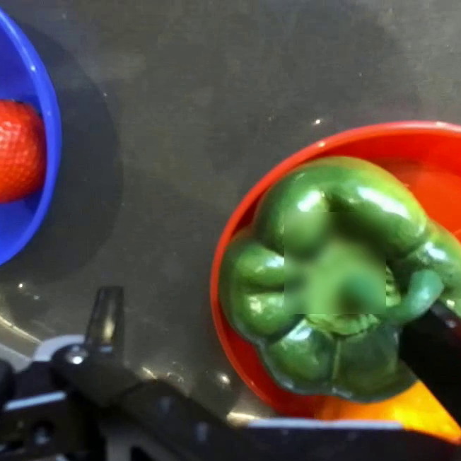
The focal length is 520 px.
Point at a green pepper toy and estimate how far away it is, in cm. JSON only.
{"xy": [343, 262], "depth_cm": 16.1}
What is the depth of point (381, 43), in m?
0.20
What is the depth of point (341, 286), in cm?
16.0
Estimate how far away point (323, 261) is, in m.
0.16
